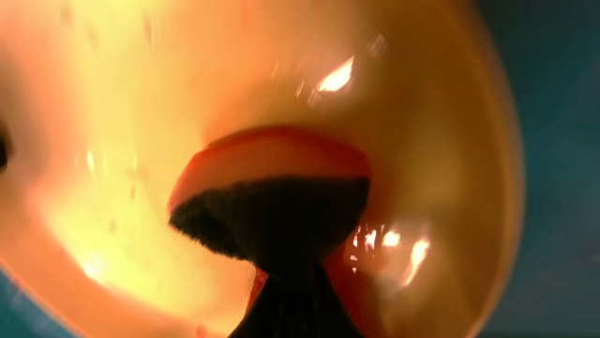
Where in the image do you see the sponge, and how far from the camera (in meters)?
(272, 188), 0.087 meters

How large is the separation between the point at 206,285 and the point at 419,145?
103 millimetres

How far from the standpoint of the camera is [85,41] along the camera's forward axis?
96mm

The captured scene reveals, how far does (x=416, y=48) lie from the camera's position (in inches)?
3.05

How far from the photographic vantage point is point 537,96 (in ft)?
0.244

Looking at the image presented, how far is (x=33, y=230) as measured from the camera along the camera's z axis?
137 mm

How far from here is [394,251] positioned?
0.338ft

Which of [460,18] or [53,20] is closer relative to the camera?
[460,18]

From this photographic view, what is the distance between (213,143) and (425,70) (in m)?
0.069

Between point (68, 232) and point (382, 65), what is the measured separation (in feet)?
0.487

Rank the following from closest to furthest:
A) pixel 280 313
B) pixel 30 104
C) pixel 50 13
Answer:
1. pixel 280 313
2. pixel 50 13
3. pixel 30 104

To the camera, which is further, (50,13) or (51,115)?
(51,115)

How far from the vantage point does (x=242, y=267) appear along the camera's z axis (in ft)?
0.399

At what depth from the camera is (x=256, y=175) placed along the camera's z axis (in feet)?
0.293

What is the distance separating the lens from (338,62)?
0.272 ft

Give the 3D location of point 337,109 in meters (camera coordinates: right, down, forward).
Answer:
(0.012, -0.017, 0.089)

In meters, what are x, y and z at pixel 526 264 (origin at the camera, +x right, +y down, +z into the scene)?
(0.073, 0.031, 0.096)

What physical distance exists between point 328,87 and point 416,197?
0.044 m
